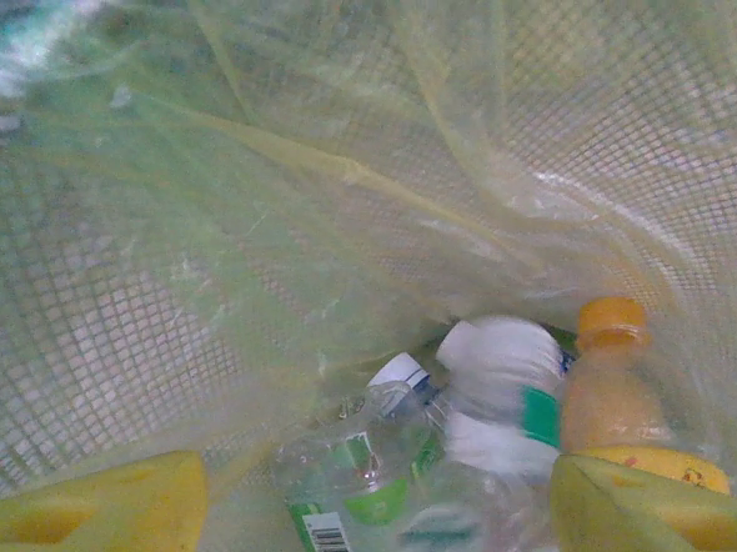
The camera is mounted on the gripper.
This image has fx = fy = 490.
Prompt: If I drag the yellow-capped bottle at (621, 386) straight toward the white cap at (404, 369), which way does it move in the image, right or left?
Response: left

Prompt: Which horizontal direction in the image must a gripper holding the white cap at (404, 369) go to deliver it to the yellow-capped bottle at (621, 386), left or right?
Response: right

